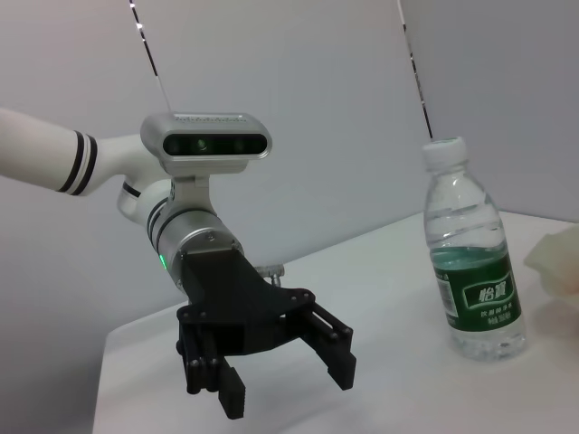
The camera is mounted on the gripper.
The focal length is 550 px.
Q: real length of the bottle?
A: 18.1 cm
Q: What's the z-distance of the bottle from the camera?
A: 42.7 cm
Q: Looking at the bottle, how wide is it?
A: 5.9 cm
